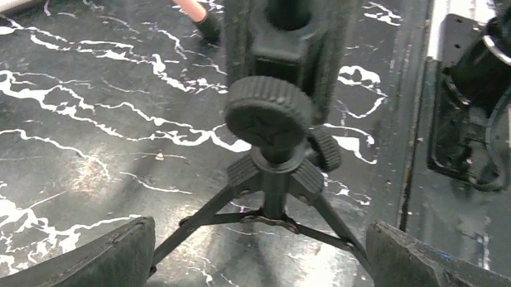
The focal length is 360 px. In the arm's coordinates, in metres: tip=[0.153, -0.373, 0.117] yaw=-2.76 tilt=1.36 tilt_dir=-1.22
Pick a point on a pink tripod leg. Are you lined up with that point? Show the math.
Pink tripod leg: at (204, 19)
Spot straight below the gripper: (259, 226)
Error right in the picture: about -0.040 m
Error up in the picture: about 0.212 m
Picture right, in the arm's axes = (cos(yaw), sin(yaw)) = (cos(-2.76), sin(-2.76)) = (-0.928, -0.372)
Picture up, in the arm's axes = (-sin(yaw), cos(yaw)) = (0.372, -0.928)
Move = error right * picture right + error up * picture up = -0.040 * (-0.928, -0.372) + 0.212 * (0.372, -0.928) = (0.116, -0.182) m
Goal = tip + move = (0.153, -0.373) + (0.116, -0.182) = (0.269, -0.555) m
Length of the move = sqrt(0.116^2 + (-0.182)^2) = 0.216 m
Lined up (within 0.02 m)? 0.216 >= 0.02, so no
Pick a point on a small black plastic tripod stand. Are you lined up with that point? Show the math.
Small black plastic tripod stand: at (270, 109)
Spot straight below the gripper: (259, 226)
Error right in the picture: about -0.006 m, ignoring height (the point only appears right of the landing spot because of the viewpoint)
Error up in the picture: about 0.000 m
Picture right, in the arm's axes = (cos(yaw), sin(yaw)) = (cos(-2.76), sin(-2.76)) = (-0.928, -0.372)
Picture up, in the arm's axes = (-sin(yaw), cos(yaw)) = (0.372, -0.928)
Move = error right * picture right + error up * picture up = -0.006 * (-0.928, -0.372) + 0.000 * (0.372, -0.928) = (0.006, 0.002) m
Goal = tip + move = (0.153, -0.373) + (0.006, 0.002) = (0.159, -0.371) m
Length of the move = sqrt(0.006^2 + 0.002^2) = 0.006 m
Lined up (within 0.02 m)? 0.006 < 0.02, so yes
